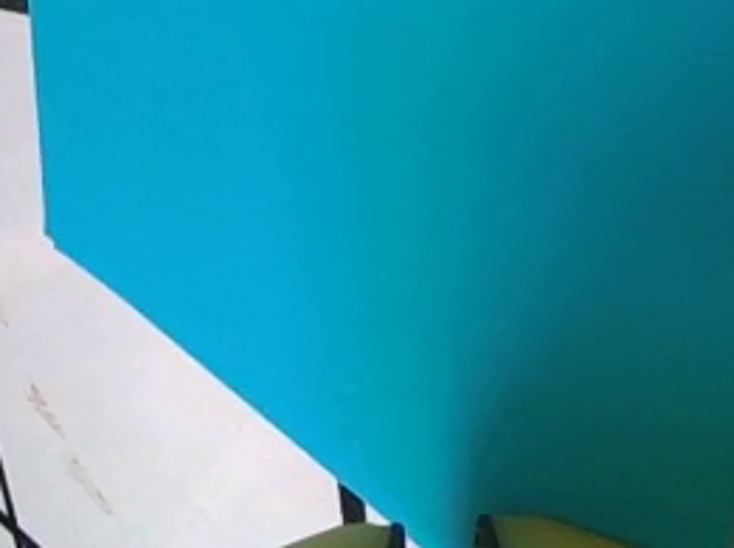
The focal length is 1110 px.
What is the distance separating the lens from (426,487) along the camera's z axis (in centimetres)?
10.1

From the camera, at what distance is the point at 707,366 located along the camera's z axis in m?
0.071

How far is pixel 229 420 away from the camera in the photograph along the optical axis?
0.419 feet

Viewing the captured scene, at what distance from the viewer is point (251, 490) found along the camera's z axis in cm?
12.9

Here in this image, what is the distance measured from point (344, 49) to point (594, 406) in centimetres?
3.3

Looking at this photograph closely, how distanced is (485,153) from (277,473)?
0.056 meters

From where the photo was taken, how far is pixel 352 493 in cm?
11.1

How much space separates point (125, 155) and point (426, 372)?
0.155 ft

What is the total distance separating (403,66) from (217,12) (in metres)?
0.024

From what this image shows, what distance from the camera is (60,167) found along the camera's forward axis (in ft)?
0.447

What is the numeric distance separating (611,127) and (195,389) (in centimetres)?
7.4

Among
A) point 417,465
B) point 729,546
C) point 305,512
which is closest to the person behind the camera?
point 729,546

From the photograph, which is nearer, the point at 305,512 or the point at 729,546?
the point at 729,546

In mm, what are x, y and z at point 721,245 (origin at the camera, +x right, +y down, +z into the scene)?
(22, -2, 67)

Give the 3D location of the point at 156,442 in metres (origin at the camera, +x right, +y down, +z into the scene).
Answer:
(-0.027, 0.021, 0.145)

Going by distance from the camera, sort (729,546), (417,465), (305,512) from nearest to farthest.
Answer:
1. (729,546)
2. (417,465)
3. (305,512)

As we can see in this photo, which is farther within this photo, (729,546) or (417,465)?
(417,465)

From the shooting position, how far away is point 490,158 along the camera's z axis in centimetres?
7.9

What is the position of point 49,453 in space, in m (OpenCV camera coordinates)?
(-0.049, 0.027, 0.177)

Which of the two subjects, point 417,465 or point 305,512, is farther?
point 305,512

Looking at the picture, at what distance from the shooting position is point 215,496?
0.137 metres

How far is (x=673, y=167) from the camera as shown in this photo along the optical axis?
67mm

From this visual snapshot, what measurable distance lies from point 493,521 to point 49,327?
3.52 inches
